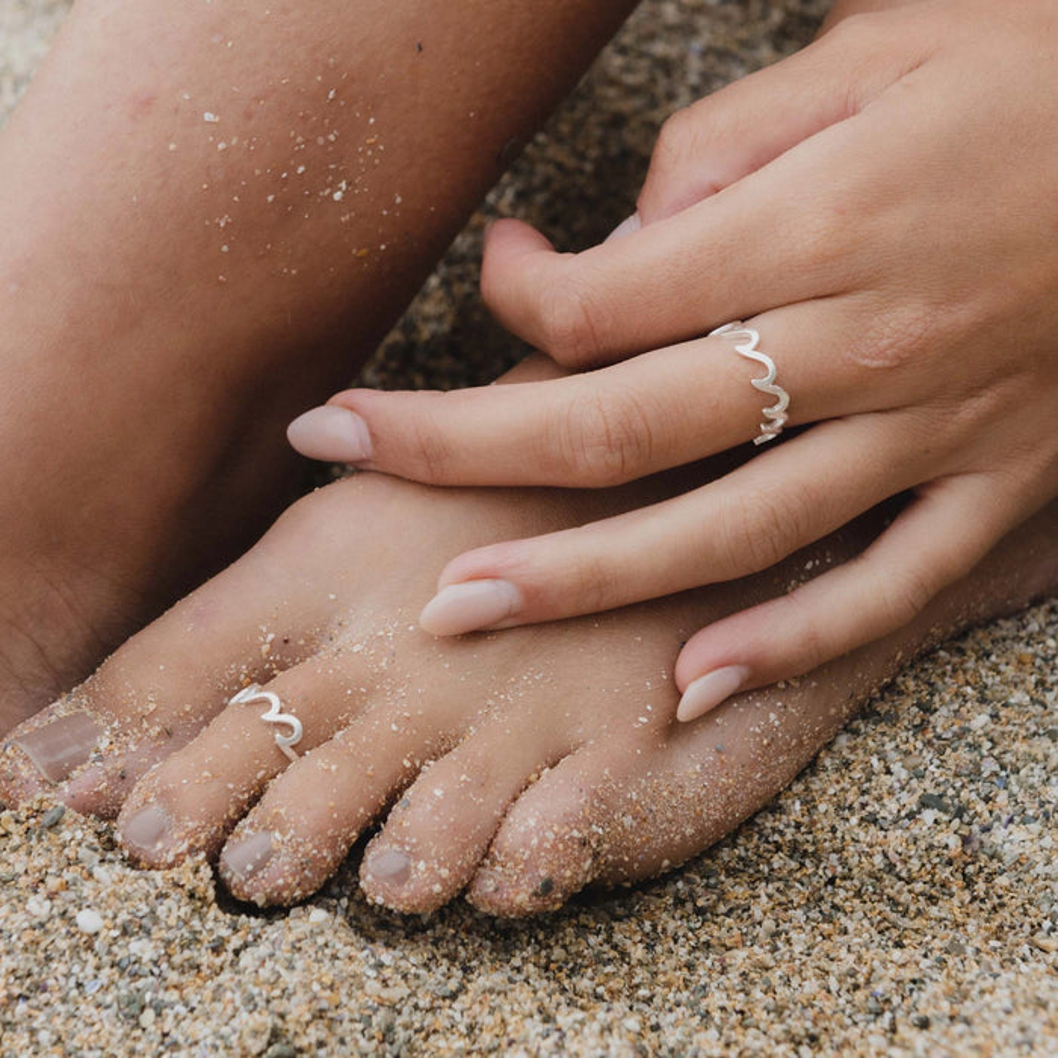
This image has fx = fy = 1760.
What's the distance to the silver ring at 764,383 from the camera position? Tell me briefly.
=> 258 millimetres from the camera.
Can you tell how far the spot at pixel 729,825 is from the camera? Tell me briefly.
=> Maybe 269 millimetres.
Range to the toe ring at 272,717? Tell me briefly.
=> 265 millimetres or so.
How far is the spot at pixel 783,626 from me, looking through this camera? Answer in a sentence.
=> I'd estimate 269 millimetres.
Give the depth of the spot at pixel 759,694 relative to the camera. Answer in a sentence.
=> It's about 276 millimetres away.
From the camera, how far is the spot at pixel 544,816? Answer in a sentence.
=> It's about 259 millimetres away.
